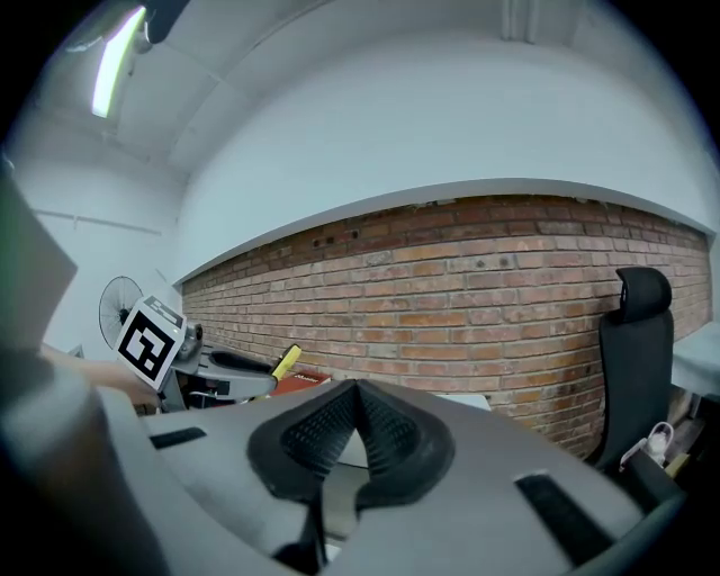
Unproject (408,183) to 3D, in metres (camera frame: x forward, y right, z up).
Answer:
(0.440, 0.140, 0.310)

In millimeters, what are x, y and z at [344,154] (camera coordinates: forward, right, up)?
(523, -58, 493)

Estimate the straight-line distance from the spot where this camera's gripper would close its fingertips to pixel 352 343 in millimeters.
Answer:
552

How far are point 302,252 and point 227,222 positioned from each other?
572 mm

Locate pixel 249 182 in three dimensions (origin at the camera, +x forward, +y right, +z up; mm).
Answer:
(752, -618, 594)

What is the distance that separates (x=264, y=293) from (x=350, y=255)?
1.736 ft

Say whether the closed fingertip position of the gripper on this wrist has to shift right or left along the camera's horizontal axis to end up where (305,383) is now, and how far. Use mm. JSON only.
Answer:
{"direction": "left", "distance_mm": 204}

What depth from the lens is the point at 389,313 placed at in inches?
23.12

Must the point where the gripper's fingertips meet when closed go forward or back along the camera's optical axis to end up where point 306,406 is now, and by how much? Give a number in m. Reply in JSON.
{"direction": "back", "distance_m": 0.038}

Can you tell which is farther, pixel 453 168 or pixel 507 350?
pixel 507 350

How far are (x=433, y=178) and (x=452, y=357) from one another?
55.4 cm

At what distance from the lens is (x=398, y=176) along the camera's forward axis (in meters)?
0.451

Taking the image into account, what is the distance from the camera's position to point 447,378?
19.66 inches

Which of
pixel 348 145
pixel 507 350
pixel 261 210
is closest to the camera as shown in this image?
pixel 507 350

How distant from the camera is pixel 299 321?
73.7 centimetres

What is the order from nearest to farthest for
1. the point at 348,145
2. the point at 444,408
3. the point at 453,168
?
1. the point at 444,408
2. the point at 453,168
3. the point at 348,145

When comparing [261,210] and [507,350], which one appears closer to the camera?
[507,350]

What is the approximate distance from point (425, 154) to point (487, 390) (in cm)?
78.4

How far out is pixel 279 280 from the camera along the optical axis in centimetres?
79.7

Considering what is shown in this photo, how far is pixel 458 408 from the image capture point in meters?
0.062

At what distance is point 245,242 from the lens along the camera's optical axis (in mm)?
735

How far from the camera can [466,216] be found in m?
0.494

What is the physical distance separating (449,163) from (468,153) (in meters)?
0.074

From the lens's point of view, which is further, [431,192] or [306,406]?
[431,192]

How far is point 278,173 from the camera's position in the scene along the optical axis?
0.655 metres

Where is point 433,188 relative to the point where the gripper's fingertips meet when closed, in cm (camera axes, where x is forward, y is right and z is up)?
(32.3, 21.8, 34.8)

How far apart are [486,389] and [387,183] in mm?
738
